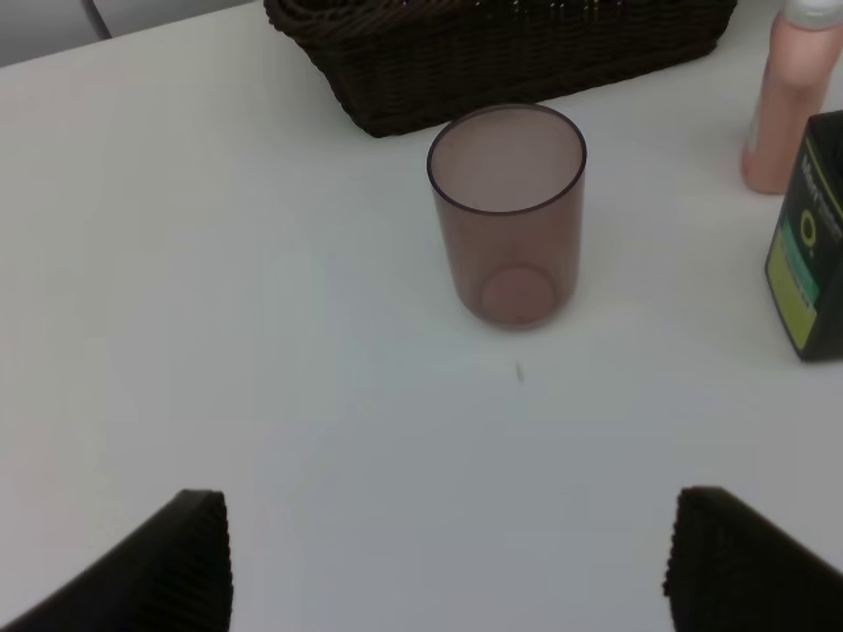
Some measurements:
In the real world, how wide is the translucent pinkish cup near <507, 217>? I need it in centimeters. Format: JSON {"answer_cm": 6.2}
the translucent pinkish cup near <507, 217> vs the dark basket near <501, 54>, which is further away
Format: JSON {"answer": "dark basket"}
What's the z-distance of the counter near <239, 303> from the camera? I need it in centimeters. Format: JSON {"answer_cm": 43.5}
